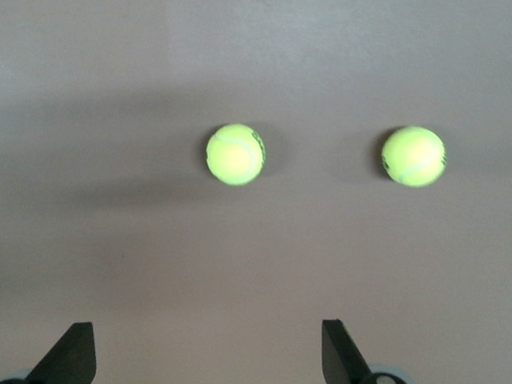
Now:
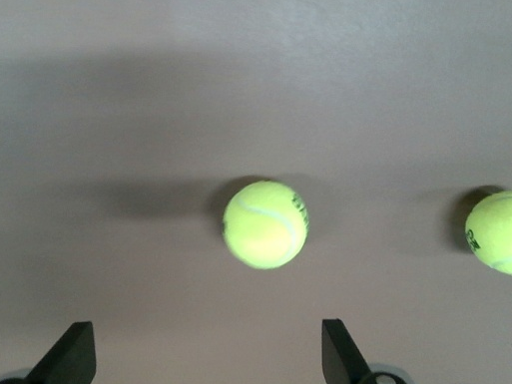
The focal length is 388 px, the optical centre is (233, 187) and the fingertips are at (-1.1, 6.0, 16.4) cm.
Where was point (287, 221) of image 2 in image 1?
[249, 147]
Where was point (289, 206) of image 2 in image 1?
[250, 137]
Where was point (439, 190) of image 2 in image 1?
[361, 130]
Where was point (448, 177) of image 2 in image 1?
[367, 120]
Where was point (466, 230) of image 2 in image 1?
[381, 158]
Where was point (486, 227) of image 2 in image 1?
[392, 152]
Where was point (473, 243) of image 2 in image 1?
[385, 165]
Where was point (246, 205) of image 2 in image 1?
[220, 138]
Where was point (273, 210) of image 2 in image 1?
[238, 139]
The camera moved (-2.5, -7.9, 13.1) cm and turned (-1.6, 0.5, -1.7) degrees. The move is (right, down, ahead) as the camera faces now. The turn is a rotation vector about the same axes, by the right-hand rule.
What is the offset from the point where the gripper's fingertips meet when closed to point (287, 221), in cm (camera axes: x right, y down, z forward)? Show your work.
Same point in image 1: (249, 147)
Lens distortion: small
With the camera's turn undone = (249, 147) rotated by (1.6, -0.5, 1.7) degrees = (247, 136)
Parallax in y = 136 − 221 = -85 px
Pixels from centre = 136 − 187 = -51 px
Depth = (focal length × move down − pixels from centre × move ahead) / parallax = (388 × (-7.9) − (-51) × 13.1) / (-85) = (-3065.2 − (-668.1)) / (-85) = -2397.1 / (-85) = 28.2 cm
Right of the camera = (x − centre x) × depth / focal length = (287 − 233) × 28.2 / 388 = 3.9 cm
Down from the camera = (y − centre y) × depth / focal length = (221 − 187) × 28.2 / 388 = 2.5 cm
From the fingertips = (right, down, depth) − fingertips = (3.9, 2.5, 28.2) − (-1.1, 6.0, 16.4) = (5.0, -3.5, 11.8) cm
Between the fingers? no
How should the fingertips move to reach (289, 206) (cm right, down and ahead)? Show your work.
Same point in image 1: (250, 137)
Lens distortion: small
With the camera's turn undone = (250, 137) rotated by (1.6, -0.5, 1.7) degrees = (248, 126)
Parallax in y = 126 − 206 = -80 px
Pixels from centre = 126 − 187 = -61 px
Depth = (focal length × move down − pixels from centre × move ahead) / parallax = (388 × (-7.9) − (-61) × 13.1) / (-80) = (-3065.2 − (-799.1)) / (-80) = -2266.1 / (-80) = 28.3 cm
Right of the camera = (x − centre x) × depth / focal length = (289 − 233) × 28.3 / 388 = 4.1 cm
Down from the camera = (y − centre y) × depth / focal length = (206 − 187) × 28.3 / 388 = 1.4 cm
From the fingertips = (right, down, depth) − fingertips = (4.1, 1.4, 28.3) − (-1.1, 6.0, 16.4) = (5.2, -4.6, 11.9) cm
Between the fingers? no
